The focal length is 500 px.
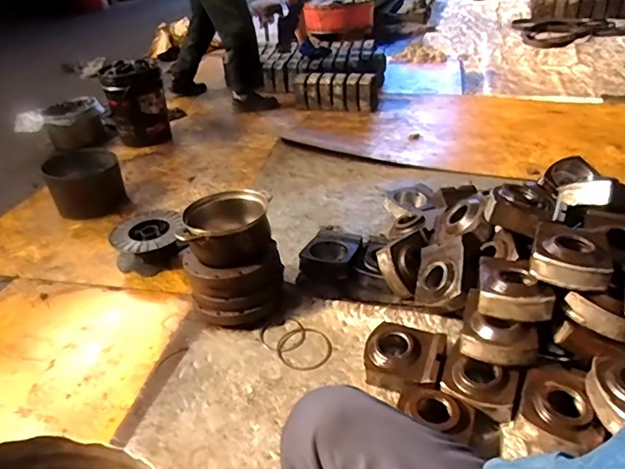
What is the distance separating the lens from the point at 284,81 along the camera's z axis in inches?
110.45

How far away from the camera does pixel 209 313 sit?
4.251 ft

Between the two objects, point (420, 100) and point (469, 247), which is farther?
point (420, 100)

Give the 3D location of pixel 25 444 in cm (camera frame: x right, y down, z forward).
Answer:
(-38.1, 27.9, 66.3)

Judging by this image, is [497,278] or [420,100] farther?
[420,100]

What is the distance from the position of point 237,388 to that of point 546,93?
2023mm

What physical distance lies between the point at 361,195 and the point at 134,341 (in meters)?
0.925

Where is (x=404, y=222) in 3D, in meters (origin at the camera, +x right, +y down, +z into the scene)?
(0.280, -0.038, 1.517)

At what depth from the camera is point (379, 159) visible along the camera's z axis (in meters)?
1.982

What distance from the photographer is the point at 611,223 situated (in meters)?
1.224

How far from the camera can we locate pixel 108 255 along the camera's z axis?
1666 millimetres

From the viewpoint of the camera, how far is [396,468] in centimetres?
47.5

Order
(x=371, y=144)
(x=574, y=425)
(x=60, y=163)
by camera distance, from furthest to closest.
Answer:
(x=371, y=144), (x=60, y=163), (x=574, y=425)

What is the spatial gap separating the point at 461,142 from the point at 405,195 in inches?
20.54

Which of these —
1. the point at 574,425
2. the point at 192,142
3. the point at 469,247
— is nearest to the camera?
the point at 574,425

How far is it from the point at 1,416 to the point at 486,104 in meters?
2.186

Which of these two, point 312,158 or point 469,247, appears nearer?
point 469,247

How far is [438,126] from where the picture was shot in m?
2.205

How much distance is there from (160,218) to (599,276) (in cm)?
126.9

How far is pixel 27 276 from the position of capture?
165.4cm

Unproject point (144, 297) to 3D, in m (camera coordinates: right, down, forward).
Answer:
(-0.502, 0.187, 1.492)

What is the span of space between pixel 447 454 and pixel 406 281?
848 millimetres

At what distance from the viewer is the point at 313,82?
8.229ft
